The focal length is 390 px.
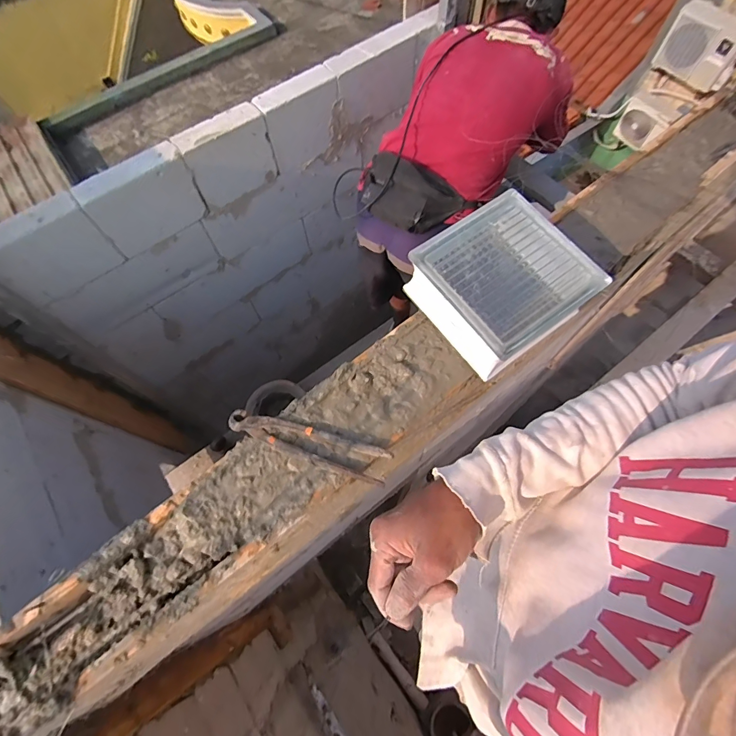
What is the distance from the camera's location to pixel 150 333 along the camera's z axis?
1384 mm

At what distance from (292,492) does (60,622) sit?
316 millimetres

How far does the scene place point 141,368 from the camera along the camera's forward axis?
146.9 centimetres

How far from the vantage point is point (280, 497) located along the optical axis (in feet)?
1.65

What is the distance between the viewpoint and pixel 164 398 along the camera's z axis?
1.68m

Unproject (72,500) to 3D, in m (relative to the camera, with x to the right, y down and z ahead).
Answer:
(-0.713, 0.320, 0.933)

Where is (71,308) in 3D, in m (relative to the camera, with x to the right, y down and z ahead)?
(-0.852, -0.171, 1.112)

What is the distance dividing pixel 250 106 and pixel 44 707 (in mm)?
1231

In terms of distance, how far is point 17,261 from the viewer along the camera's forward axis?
937 millimetres

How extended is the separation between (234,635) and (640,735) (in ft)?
4.01

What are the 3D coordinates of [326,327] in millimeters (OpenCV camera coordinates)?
(-218, -214, 2056)

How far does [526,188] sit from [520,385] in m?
0.81

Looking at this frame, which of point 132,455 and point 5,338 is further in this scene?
point 132,455

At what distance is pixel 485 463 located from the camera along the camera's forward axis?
351mm

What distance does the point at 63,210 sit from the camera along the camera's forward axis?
3.081 feet

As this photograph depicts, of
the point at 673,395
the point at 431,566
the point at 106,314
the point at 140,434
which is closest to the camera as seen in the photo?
the point at 431,566

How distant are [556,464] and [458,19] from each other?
1455 millimetres

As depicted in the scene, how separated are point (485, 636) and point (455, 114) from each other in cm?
103.0

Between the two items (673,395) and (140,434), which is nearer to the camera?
(673,395)

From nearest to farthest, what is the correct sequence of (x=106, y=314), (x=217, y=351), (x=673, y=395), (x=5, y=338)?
(x=673, y=395) < (x=5, y=338) < (x=106, y=314) < (x=217, y=351)

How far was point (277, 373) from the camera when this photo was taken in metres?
2.06

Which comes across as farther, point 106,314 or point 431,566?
point 106,314

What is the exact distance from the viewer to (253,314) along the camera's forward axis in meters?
1.67
